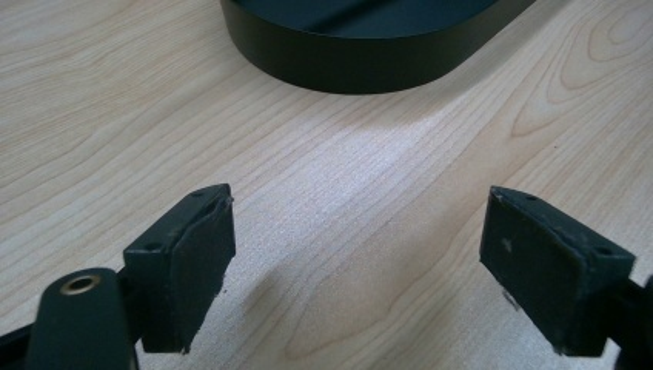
Report the depth value at the point at 285,329. Answer in m. No need to be exact. Return JSON.
=> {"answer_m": 0.11}
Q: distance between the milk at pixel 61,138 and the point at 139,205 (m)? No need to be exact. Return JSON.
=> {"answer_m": null}
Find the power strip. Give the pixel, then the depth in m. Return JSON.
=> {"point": null, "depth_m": null}
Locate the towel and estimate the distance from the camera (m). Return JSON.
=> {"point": null, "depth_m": null}
Point to the tray wall. Return JSON.
=> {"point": [347, 70]}
